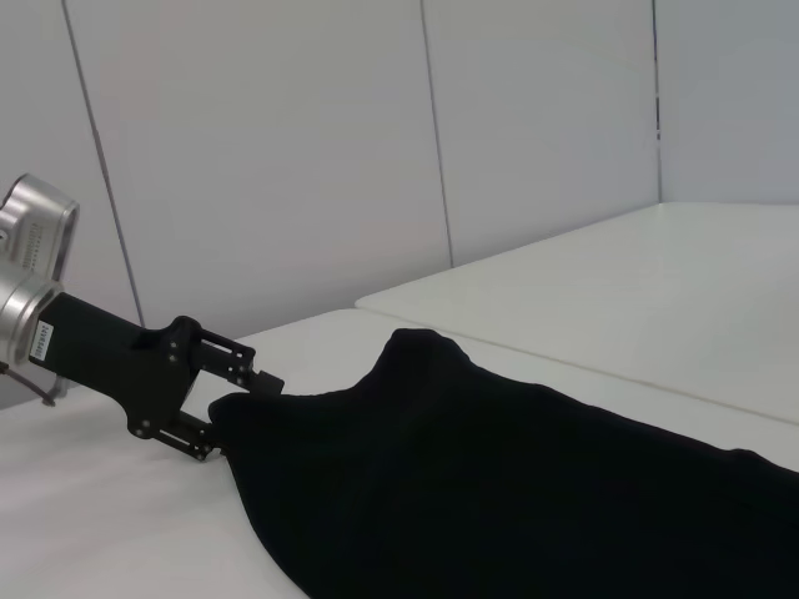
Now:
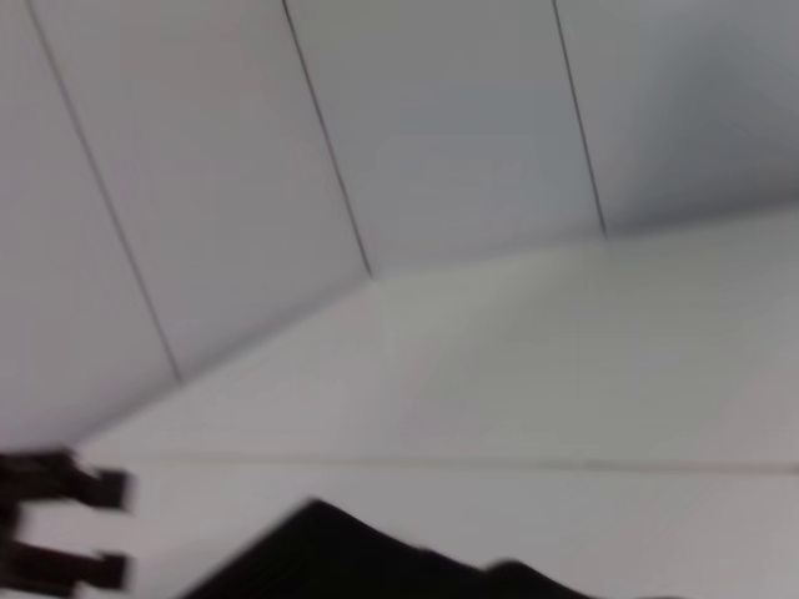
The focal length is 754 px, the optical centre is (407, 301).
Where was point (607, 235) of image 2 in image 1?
out of view
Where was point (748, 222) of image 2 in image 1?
out of view
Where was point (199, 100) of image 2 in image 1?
out of view
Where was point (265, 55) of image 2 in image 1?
out of view
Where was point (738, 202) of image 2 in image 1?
out of view
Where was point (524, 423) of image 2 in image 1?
out of view
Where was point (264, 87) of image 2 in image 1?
out of view
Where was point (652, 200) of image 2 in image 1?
out of view
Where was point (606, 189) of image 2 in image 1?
out of view
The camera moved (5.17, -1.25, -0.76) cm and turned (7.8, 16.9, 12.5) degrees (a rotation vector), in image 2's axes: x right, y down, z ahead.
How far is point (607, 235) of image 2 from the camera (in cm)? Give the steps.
Same point in image 1: out of view, so can't triangulate
Depth ≈ 99.0 cm
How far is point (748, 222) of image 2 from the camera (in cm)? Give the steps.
Same point in image 1: out of view, so can't triangulate
Depth ≈ 88.8 cm
